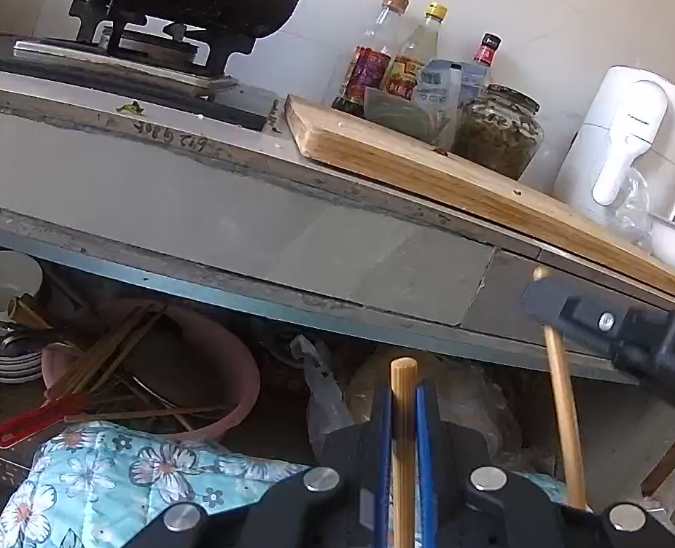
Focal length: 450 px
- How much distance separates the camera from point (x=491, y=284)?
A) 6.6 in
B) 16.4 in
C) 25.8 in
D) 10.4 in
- D
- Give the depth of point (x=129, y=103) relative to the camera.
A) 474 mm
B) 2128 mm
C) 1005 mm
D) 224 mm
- D
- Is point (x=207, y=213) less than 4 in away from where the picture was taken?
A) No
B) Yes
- A
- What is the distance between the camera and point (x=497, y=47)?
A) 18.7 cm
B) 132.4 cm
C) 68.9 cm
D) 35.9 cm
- C
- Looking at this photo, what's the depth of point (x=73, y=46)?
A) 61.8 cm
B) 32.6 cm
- B
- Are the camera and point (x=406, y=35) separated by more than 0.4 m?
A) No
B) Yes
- B
